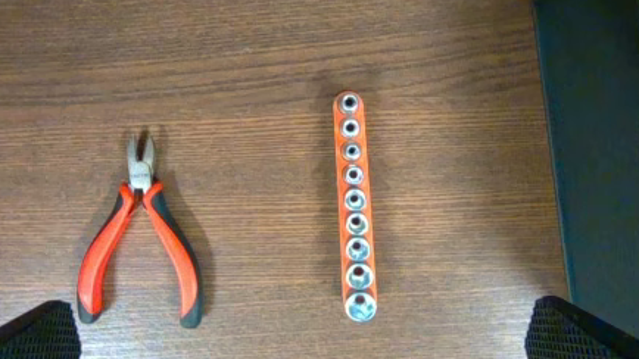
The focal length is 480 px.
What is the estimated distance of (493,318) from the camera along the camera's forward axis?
10.69 inches

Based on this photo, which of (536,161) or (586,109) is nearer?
(586,109)

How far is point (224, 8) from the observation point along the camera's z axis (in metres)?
0.26

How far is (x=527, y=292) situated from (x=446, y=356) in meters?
0.06

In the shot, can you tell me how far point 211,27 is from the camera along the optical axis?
26.5 centimetres

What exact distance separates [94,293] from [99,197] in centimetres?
5.4

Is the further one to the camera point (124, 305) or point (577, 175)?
point (124, 305)

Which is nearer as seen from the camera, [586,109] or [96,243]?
[586,109]

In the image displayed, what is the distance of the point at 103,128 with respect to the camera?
27.0 cm

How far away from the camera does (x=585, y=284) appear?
253 mm

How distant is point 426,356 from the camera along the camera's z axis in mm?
274

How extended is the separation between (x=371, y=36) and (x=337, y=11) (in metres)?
0.02

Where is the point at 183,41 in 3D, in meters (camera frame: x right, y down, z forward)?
(-0.078, -0.078, 0.266)

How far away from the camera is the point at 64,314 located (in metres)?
0.09

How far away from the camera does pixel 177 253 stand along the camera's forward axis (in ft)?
0.86

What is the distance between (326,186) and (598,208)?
0.443 feet

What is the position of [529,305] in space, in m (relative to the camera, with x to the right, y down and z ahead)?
(0.116, 0.069, 0.270)

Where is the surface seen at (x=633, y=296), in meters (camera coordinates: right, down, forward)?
(0.137, 0.051, 0.214)

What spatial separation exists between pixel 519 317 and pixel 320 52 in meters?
0.18

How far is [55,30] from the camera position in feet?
0.88

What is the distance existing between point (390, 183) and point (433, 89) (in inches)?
2.25
